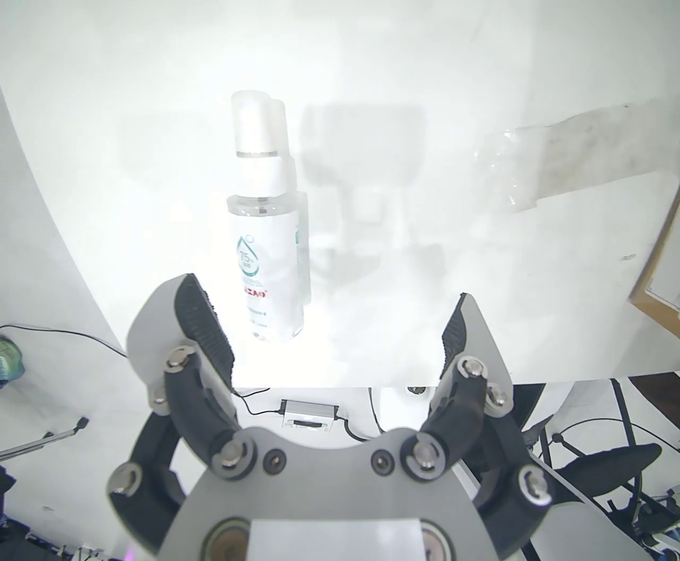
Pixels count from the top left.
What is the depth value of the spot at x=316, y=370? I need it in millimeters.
approx. 245 mm

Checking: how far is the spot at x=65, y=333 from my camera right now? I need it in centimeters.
approx. 102.8 cm

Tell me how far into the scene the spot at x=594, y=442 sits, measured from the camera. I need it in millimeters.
approx. 1457 mm

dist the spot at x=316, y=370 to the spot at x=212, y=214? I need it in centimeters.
approx. 16.5 cm

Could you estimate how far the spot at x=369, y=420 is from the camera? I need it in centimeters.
approx. 131.8 cm

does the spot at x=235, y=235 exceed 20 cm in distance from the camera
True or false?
false

